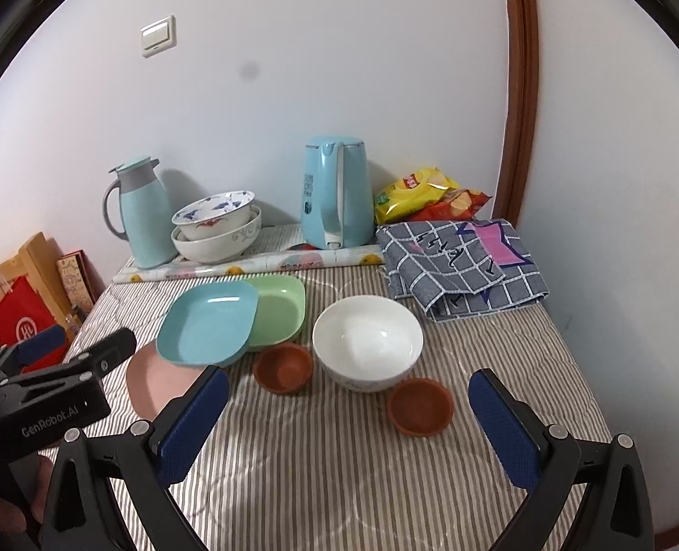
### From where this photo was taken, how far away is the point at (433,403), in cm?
Looking through the camera, the point at (433,403) is about 27.4 centimeters away.

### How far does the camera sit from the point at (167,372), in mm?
The point at (167,372) has a depth from the camera of 326 millimeters.

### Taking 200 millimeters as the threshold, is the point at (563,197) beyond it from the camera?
yes

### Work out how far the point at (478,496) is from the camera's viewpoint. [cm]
The distance from the camera to the point at (478,496) is 19.1 centimeters.

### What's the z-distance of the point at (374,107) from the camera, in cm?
From where the picture was taken, the point at (374,107) is about 51.8 centimeters away.

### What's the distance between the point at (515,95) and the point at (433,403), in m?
Measured point to point, the point at (515,95) and the point at (433,403) are 0.657 meters apart.

